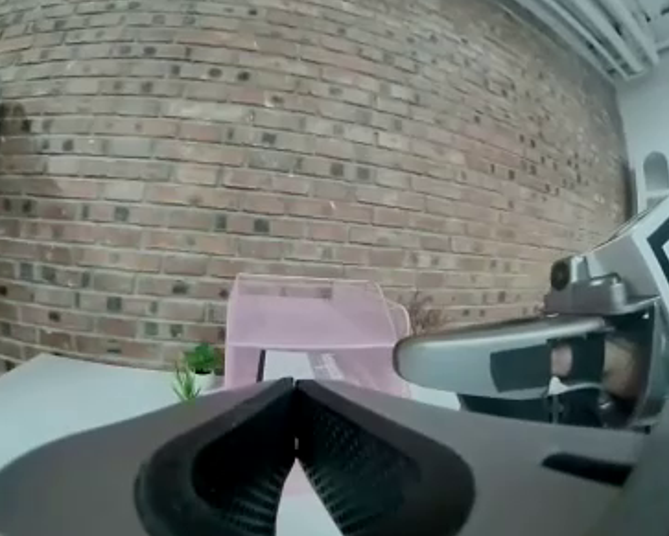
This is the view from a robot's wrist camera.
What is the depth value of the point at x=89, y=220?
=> ~51.8 cm
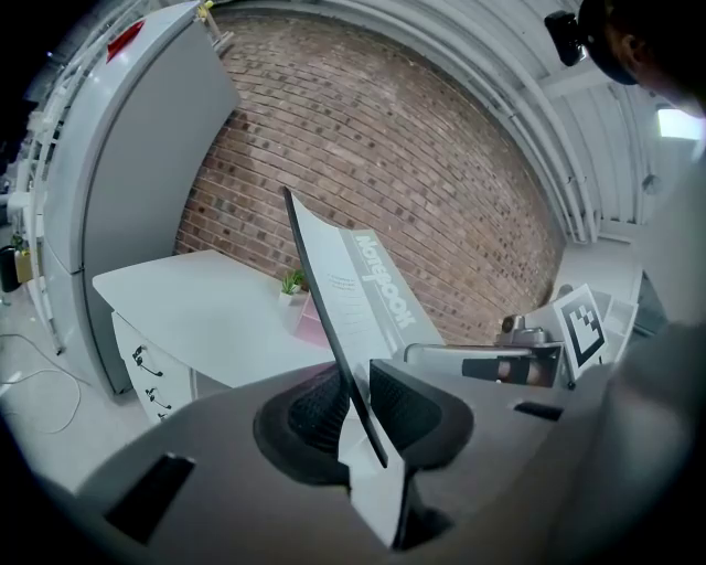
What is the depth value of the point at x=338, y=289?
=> ~12.8 cm
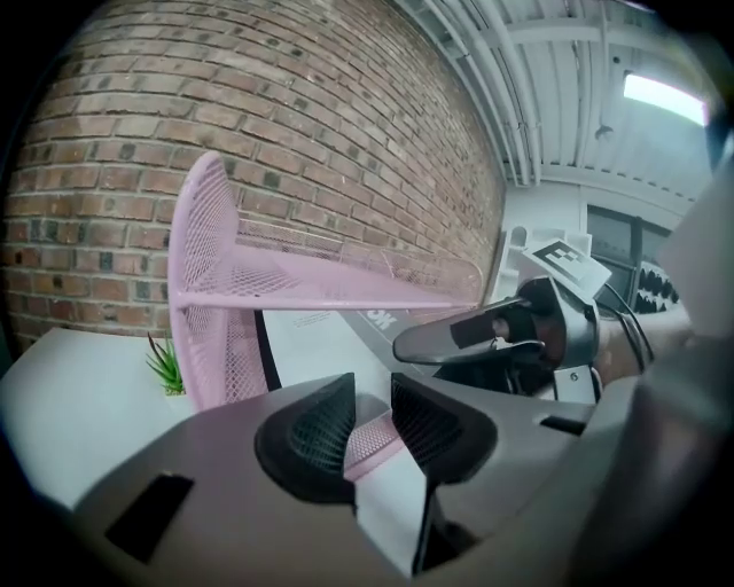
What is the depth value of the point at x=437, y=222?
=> ~83.1 cm
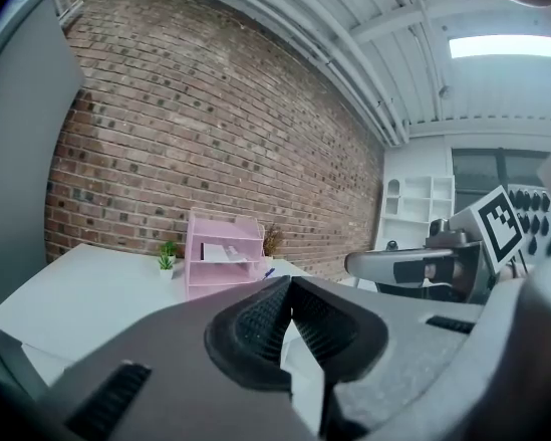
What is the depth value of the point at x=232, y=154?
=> ~79.0 cm
